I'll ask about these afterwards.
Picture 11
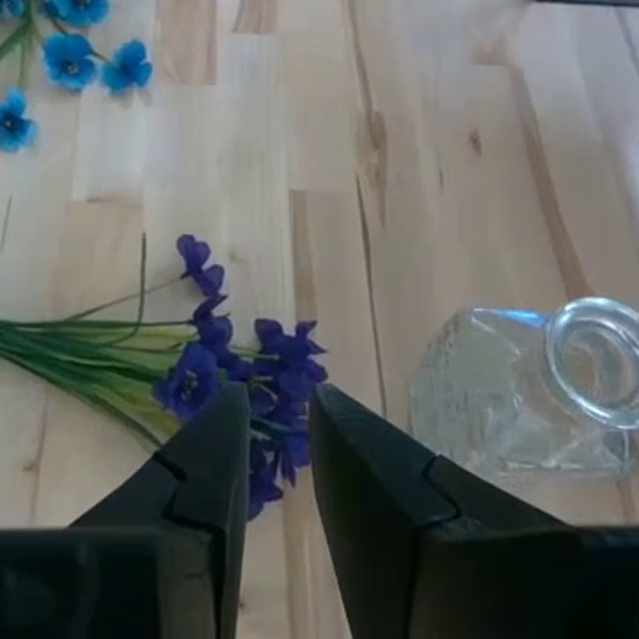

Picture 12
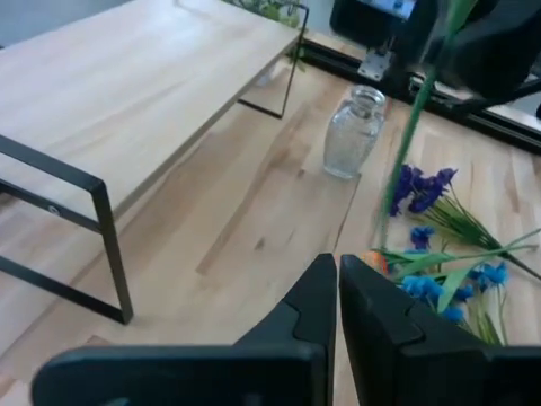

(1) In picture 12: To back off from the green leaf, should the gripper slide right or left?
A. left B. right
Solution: A
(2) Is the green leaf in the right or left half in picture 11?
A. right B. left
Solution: B
